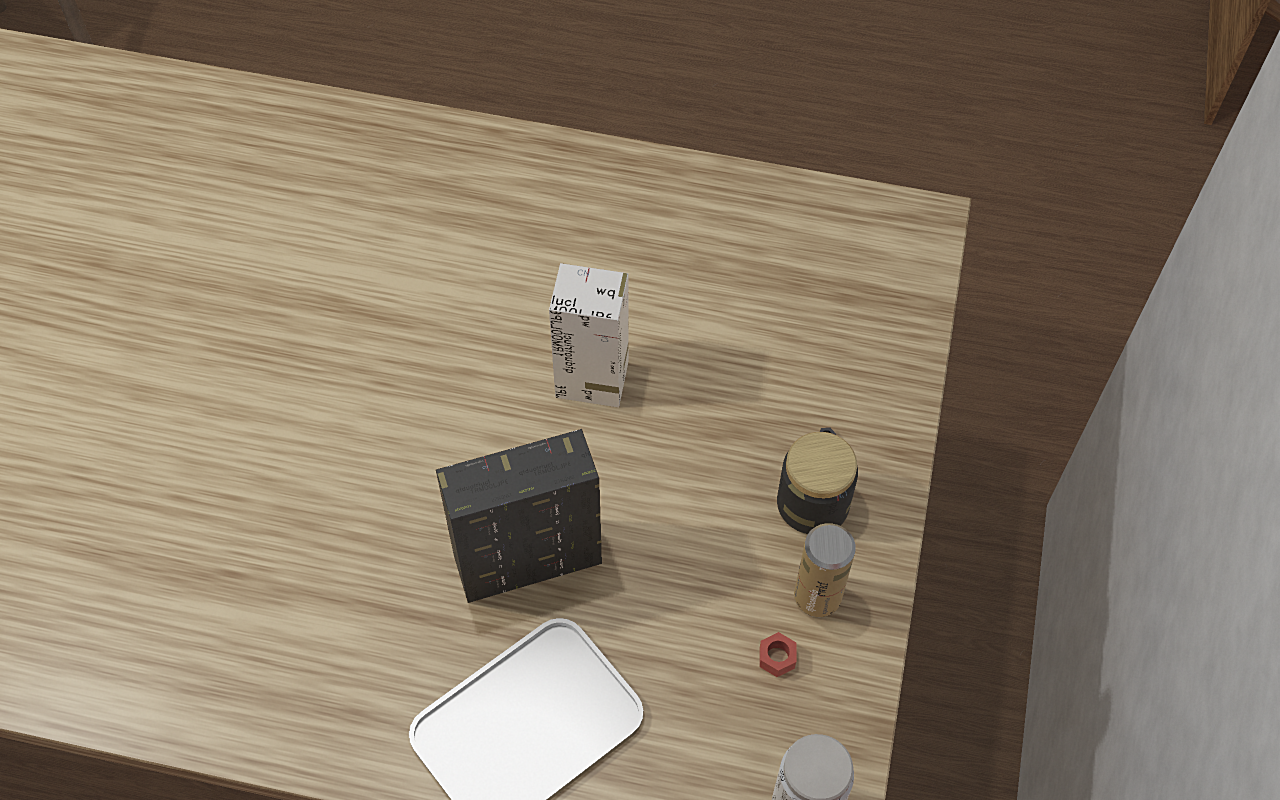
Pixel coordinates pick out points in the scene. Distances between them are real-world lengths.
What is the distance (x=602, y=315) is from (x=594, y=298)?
24 millimetres

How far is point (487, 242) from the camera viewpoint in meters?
2.06

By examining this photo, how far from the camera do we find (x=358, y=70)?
10.603 feet

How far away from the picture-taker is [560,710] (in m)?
1.75

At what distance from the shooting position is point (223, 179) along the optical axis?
6.923 ft

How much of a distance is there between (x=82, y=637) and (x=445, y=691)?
15.93 inches

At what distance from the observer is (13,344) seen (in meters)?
1.98

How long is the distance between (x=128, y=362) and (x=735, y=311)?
2.416 ft

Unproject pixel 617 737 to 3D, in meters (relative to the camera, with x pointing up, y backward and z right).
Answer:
(-0.357, -1.733, -0.024)

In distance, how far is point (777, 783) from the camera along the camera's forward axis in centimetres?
162.5

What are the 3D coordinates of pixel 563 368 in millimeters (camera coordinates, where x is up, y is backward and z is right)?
(36, -1886, -88)

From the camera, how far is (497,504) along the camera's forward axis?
1643mm

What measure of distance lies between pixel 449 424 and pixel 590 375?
18.1 cm

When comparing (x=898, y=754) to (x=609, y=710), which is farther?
(x=898, y=754)

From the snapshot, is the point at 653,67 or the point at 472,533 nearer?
the point at 472,533

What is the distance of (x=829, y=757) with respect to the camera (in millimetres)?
1586

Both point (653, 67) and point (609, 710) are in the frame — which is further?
point (653, 67)
